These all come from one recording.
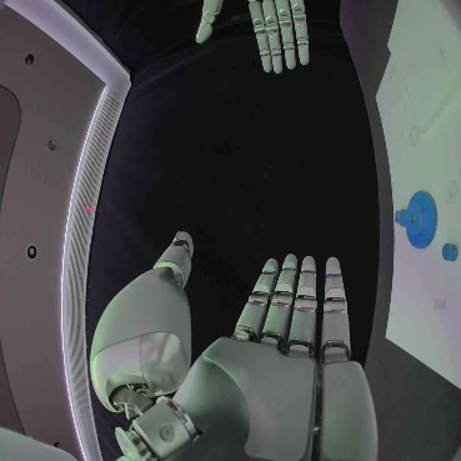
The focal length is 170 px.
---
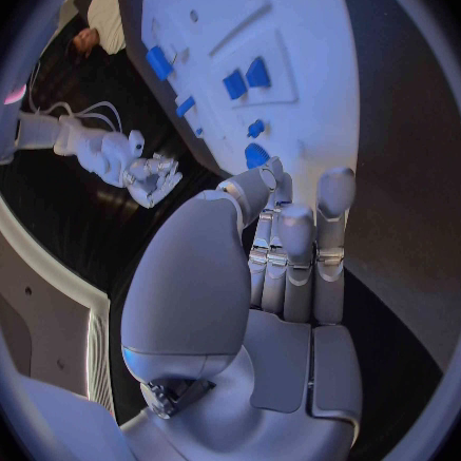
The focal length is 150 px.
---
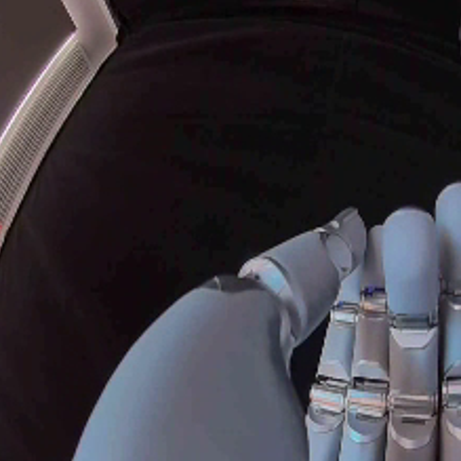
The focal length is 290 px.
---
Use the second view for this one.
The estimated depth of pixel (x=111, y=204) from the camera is 102 centimeters.
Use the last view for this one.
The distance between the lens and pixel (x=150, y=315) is 66 centimeters.
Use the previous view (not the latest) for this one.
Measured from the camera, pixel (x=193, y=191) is 109 centimeters away.
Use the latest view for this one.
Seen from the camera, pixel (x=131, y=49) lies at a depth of 128 centimeters.
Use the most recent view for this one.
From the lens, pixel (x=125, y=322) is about 67 centimeters away.
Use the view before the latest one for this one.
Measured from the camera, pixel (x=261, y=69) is 9 centimeters away.
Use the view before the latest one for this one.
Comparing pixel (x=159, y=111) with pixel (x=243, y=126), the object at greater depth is pixel (x=159, y=111).
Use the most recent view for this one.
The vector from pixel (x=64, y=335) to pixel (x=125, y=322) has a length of 22 centimeters.
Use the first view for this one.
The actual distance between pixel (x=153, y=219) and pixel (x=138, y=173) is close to 27 centimeters.
